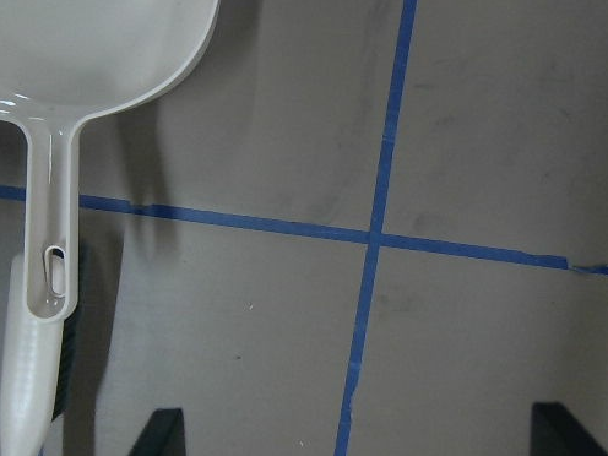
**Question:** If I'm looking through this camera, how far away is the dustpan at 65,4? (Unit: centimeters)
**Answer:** That's 41.6 cm.

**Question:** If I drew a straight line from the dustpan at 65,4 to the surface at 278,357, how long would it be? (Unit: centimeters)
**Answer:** My estimate is 31.0 cm.

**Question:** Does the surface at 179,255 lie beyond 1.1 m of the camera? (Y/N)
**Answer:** N

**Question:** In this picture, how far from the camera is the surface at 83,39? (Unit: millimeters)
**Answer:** The surface at 83,39 sits about 419 mm away.

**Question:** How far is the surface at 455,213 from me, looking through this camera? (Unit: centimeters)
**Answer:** I'd estimate 43.6 cm.

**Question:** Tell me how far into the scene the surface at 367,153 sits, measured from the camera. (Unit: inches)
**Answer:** I'd estimate 17.0 in.

